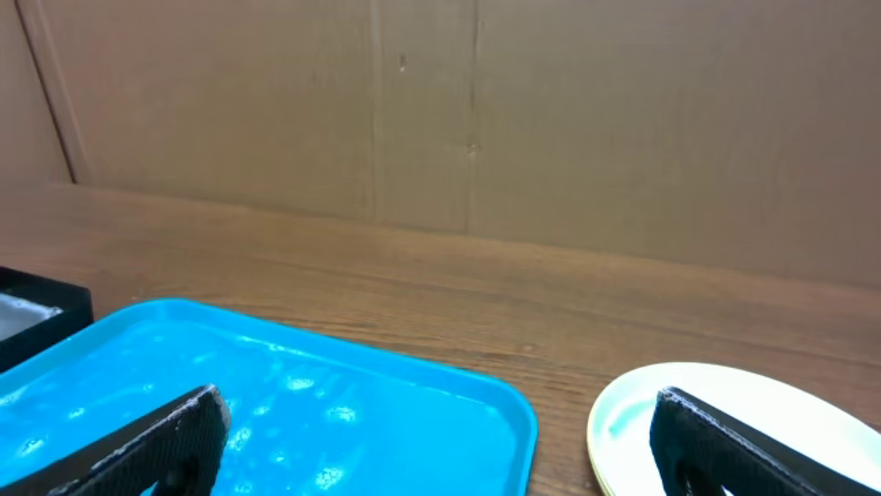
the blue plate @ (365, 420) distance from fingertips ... 10 inches
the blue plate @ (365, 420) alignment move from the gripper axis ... left 2 inches; down 7 inches
